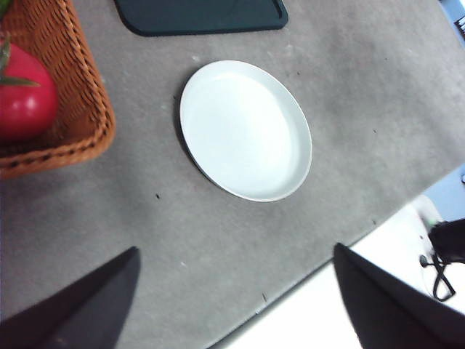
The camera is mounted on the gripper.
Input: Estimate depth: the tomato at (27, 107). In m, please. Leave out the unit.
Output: 0.241
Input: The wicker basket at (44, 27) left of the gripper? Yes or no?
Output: yes
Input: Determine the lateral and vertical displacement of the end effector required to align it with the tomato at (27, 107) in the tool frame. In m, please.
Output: left 0.153 / up 0.033
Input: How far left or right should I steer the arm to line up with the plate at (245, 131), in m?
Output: right 0.009
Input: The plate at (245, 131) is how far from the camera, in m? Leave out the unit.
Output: 0.420
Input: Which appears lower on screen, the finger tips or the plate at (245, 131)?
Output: the finger tips
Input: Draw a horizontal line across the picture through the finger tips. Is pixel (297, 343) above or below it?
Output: below
